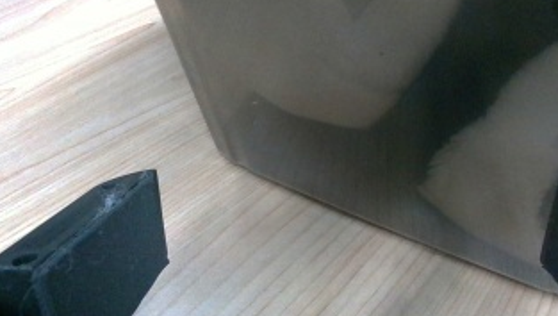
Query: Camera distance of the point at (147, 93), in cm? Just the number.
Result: 22.8
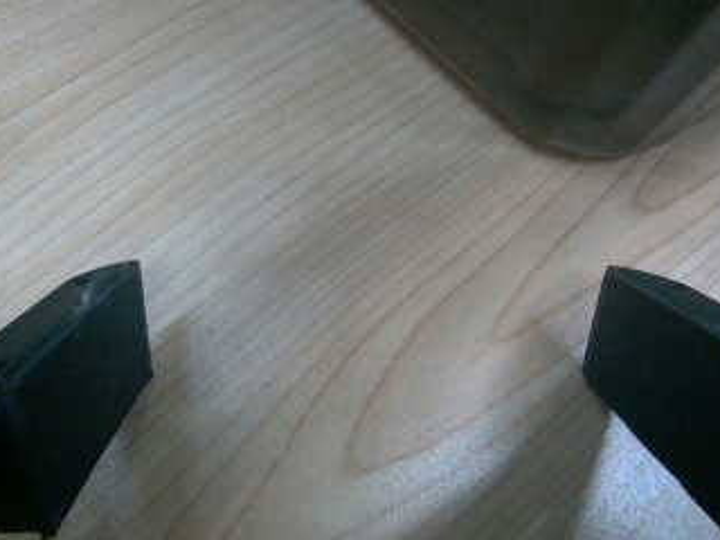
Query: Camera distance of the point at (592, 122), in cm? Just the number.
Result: 11.3
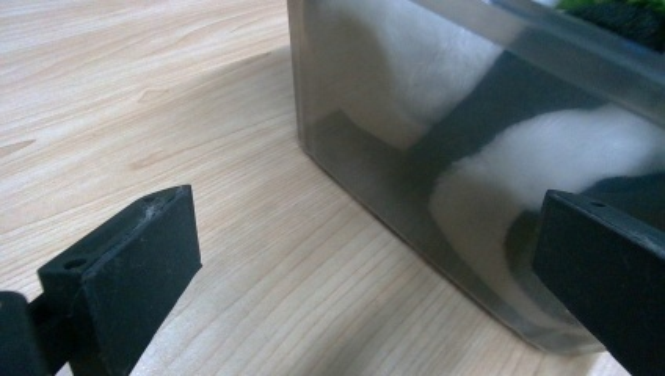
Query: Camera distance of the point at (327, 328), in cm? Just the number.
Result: 15.3
